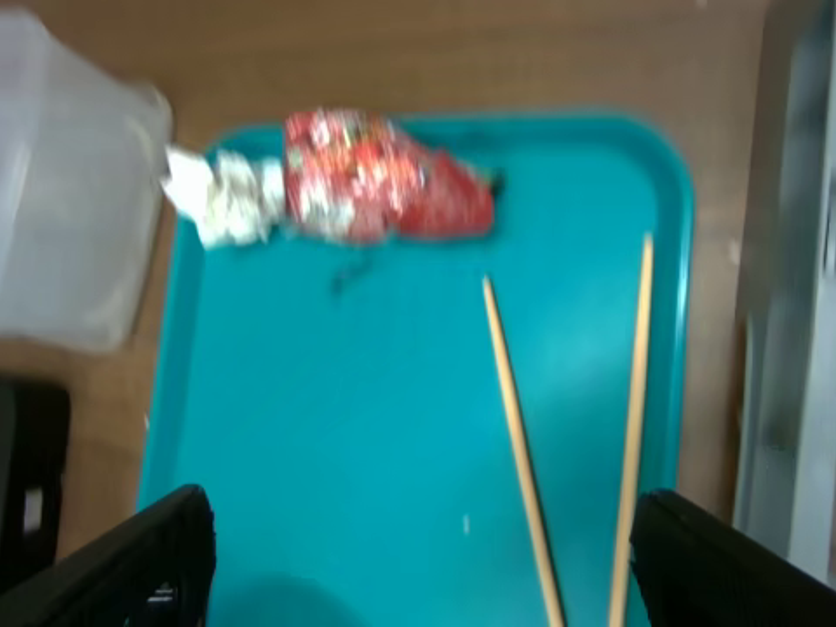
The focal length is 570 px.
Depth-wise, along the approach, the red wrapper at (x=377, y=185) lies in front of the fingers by 23.1 cm.
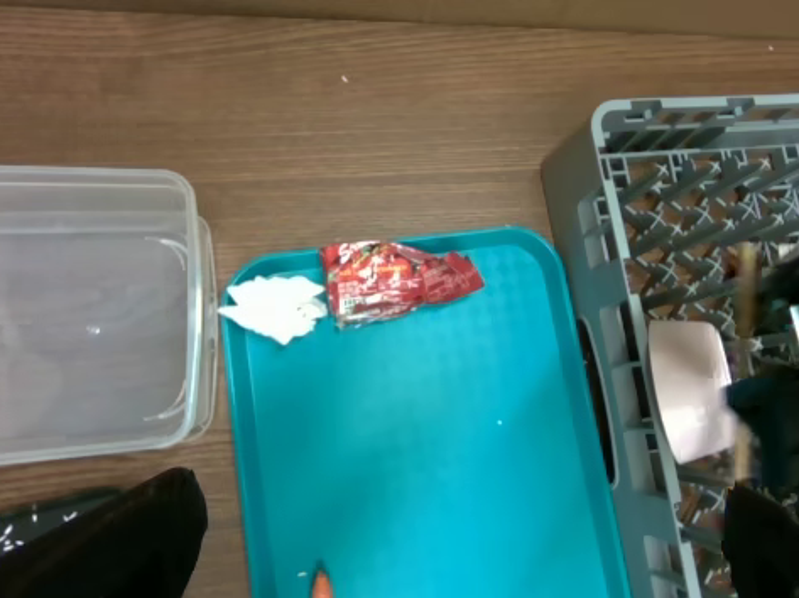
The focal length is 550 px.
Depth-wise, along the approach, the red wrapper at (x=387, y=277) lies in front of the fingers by 36.3 cm.
